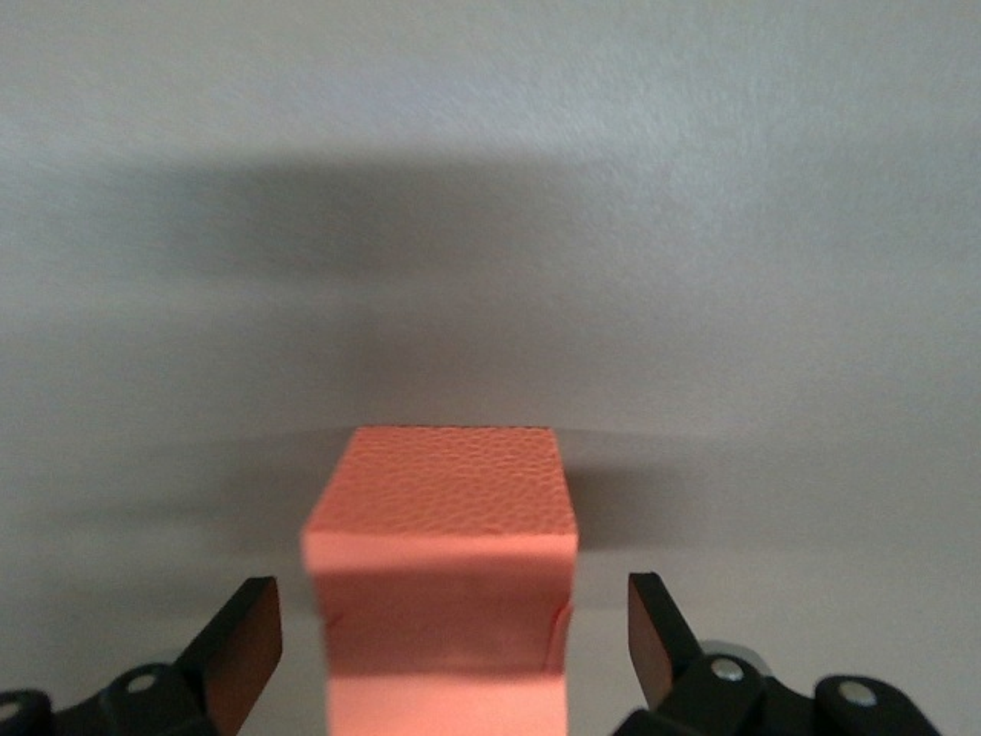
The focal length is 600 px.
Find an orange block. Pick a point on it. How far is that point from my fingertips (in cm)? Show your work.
Where the fingertips would meet: at (455, 586), depth ~ 16.4 cm
Orange block: at (440, 537), depth ~ 12.7 cm
Forward = object depth - fingertip depth = 12.7 - 16.4 = -3.7 cm
Right of the fingertips ~ -0.1 cm
Down from the fingertips ~ -2.4 cm
Straight-line distance = sqrt(forward**2 + right**2 + down**2) = sqrt((-3.7)**2 + (-0.1)**2 + (-2.4)**2) = 4.4 cm
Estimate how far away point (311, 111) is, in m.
0.144
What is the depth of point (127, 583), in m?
0.184
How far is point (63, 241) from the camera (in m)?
0.153
